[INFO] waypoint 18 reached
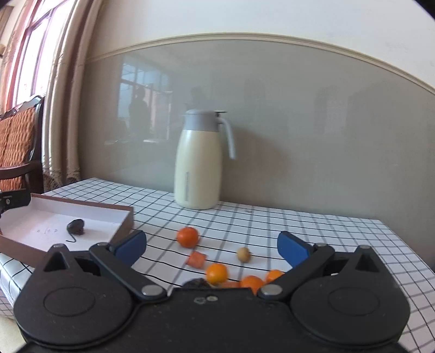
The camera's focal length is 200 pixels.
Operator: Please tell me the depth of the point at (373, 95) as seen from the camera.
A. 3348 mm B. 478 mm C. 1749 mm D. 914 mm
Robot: B.
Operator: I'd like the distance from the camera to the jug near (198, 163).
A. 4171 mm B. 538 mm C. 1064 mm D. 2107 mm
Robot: B.
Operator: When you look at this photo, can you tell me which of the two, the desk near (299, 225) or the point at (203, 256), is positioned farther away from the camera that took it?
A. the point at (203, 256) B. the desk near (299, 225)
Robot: B.
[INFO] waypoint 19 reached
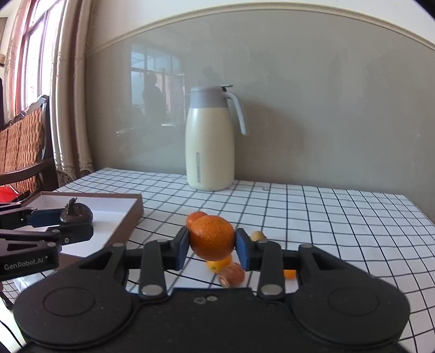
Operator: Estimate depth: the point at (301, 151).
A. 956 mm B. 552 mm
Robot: B.
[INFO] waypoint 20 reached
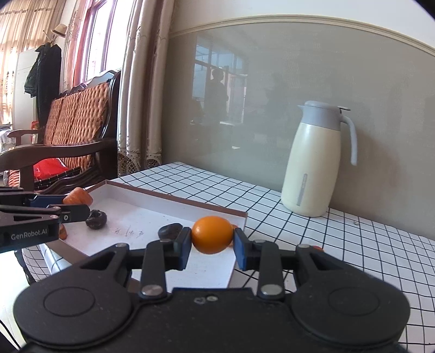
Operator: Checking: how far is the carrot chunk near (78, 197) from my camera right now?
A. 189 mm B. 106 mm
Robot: A.
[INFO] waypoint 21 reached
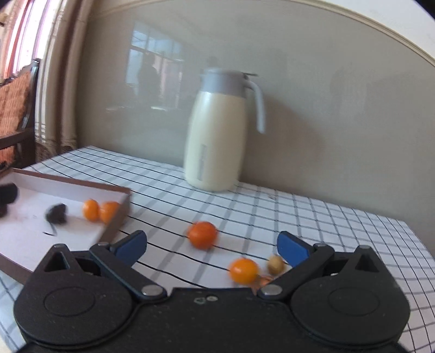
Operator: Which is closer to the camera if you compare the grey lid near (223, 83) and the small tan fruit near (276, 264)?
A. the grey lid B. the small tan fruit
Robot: B.
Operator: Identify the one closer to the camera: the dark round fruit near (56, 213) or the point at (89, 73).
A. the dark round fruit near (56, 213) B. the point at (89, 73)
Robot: A.
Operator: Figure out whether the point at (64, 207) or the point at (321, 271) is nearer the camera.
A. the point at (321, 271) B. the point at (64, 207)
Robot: A.
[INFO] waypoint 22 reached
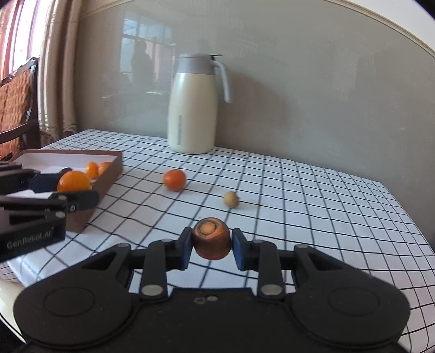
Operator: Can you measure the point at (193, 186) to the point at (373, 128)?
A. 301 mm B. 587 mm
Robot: B.
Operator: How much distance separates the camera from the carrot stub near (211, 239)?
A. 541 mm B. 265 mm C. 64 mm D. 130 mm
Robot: D.
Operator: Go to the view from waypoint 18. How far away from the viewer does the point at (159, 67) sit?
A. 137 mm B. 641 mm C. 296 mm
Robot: B.
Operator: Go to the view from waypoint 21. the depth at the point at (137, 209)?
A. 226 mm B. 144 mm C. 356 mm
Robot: C.
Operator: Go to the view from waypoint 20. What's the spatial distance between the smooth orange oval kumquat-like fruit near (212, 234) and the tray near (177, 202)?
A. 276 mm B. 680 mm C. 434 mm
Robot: A.
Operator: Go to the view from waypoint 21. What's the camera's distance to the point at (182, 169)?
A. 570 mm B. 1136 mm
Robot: A.
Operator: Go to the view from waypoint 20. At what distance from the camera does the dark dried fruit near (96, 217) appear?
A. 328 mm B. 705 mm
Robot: A.
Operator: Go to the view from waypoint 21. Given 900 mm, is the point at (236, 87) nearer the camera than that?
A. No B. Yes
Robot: B.
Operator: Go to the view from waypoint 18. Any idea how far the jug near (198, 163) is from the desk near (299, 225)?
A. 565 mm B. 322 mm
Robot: B.
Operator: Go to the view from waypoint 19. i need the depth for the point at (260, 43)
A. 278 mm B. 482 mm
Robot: B.
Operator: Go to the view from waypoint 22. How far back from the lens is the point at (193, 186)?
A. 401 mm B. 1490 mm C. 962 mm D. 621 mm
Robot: A.
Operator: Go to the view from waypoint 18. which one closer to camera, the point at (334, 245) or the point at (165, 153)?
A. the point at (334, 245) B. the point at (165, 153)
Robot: A.
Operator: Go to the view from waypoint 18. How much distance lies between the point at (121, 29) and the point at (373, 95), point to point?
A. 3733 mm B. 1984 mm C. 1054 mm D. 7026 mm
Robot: C.
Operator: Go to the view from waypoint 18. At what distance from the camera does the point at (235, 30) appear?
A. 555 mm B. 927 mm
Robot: A.
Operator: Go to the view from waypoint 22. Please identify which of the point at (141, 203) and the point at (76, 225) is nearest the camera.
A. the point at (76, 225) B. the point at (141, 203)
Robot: A.
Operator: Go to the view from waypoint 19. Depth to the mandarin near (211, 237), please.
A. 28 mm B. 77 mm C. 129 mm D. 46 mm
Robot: C.
